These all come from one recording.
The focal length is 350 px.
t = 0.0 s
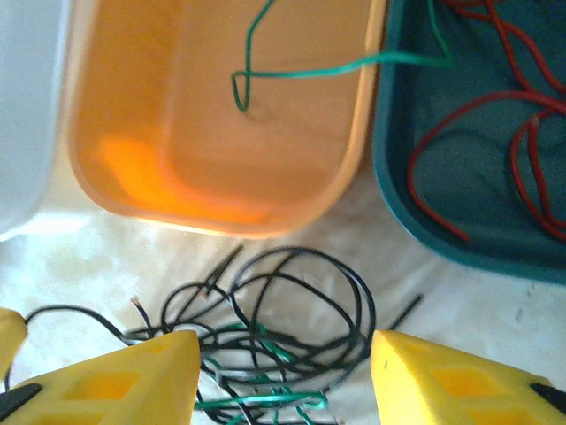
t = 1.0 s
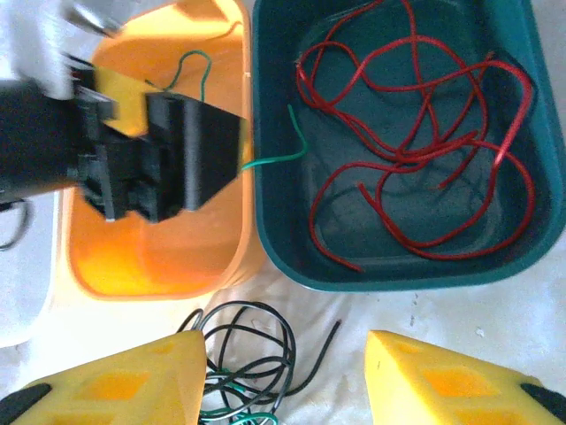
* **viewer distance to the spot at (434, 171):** 24.4 centimetres.
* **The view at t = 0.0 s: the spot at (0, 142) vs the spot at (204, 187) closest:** The spot at (204, 187).
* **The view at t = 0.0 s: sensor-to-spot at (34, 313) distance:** 26.9 centimetres.
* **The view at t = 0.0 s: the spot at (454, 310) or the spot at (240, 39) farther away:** The spot at (240, 39).
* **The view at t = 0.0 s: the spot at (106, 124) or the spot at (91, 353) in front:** The spot at (106, 124).
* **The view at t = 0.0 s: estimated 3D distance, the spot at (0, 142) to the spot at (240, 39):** 21.8 centimetres.
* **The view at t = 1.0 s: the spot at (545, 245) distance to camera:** 16.0 centimetres.
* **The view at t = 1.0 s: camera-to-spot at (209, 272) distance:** 29.4 centimetres.
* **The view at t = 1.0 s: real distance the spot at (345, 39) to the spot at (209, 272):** 22.6 centimetres.
